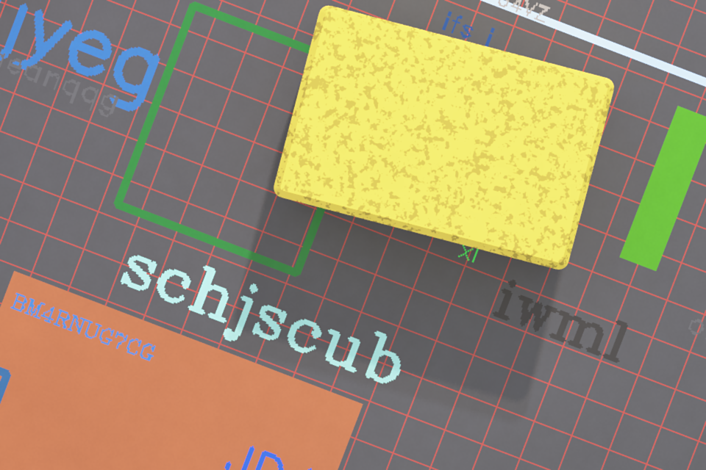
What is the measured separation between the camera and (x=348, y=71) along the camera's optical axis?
514mm

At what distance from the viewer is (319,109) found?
514 millimetres

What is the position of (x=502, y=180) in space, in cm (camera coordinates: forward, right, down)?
(51.5, 4.2, -1.5)

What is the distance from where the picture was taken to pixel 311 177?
0.515 m

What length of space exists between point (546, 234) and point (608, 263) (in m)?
0.041

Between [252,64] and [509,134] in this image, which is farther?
[252,64]

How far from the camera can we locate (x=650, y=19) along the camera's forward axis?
54.8 centimetres

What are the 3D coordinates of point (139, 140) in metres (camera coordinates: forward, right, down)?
(0.548, -0.064, -0.028)

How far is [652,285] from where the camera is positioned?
1.800 ft

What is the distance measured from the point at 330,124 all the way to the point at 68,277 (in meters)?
0.097

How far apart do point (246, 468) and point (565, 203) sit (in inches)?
4.97

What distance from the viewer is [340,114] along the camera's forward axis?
51.4 cm

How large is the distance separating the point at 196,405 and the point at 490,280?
0.316 feet

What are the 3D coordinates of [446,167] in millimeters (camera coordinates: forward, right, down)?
(515, 26, -19)

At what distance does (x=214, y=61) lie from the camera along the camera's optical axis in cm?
54.8

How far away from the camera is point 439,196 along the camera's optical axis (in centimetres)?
51.5

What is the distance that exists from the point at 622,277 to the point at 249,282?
11.2 cm

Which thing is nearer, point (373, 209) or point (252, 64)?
point (373, 209)

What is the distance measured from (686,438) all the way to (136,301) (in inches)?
6.72

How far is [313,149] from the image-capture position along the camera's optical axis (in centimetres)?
51.5
